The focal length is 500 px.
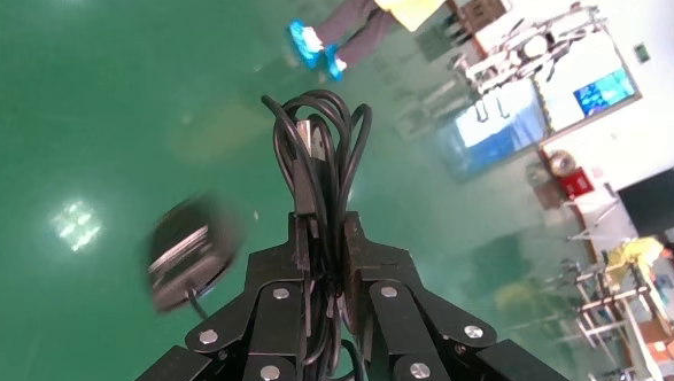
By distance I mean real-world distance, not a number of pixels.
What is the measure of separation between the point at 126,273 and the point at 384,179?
97.4cm

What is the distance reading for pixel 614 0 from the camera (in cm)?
430.4

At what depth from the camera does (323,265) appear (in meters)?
0.146

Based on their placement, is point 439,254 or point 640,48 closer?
point 439,254

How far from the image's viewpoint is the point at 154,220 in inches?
26.66

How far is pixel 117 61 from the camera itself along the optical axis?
0.756 m

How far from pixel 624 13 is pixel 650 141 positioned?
1.121 meters

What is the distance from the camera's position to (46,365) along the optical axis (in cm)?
47.3

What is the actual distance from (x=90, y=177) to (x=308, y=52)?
2.770 feet

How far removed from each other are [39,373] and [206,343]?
48.4cm

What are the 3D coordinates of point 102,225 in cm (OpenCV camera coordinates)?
(-29.5, 4.4, 60.4)

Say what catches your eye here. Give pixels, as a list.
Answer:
- coiled mouse cord [320,139]

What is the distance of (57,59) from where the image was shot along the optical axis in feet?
2.168

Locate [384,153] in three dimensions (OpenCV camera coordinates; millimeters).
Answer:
(140, -113, 1573)

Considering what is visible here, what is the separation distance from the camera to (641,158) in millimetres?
4644

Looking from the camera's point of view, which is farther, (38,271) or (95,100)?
(95,100)

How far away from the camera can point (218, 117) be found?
0.914 metres

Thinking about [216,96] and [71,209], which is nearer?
[71,209]
